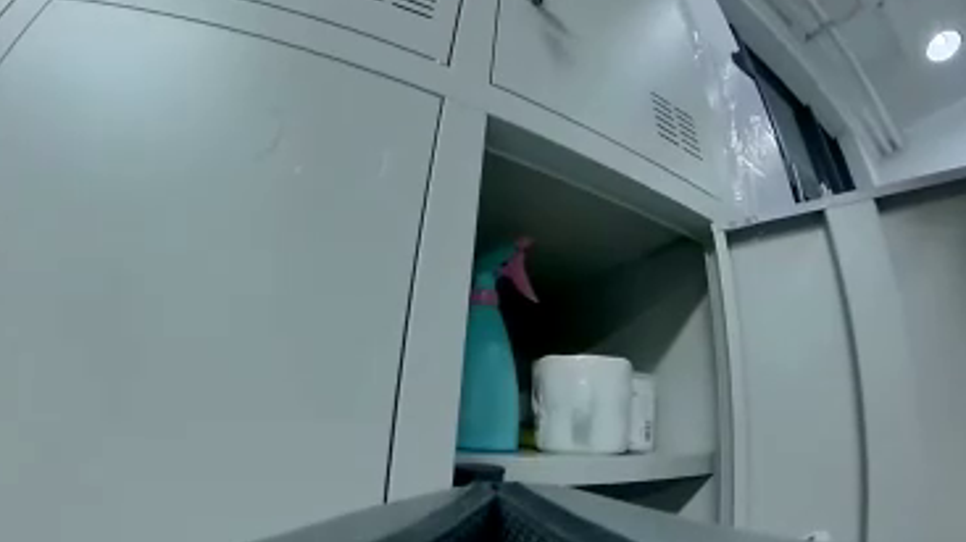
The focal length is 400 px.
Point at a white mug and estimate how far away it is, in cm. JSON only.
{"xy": [583, 395], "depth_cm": 33.5}
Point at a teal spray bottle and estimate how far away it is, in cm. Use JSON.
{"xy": [490, 372], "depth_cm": 34.0}
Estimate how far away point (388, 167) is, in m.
0.205
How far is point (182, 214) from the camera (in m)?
0.151
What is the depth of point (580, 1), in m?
0.359
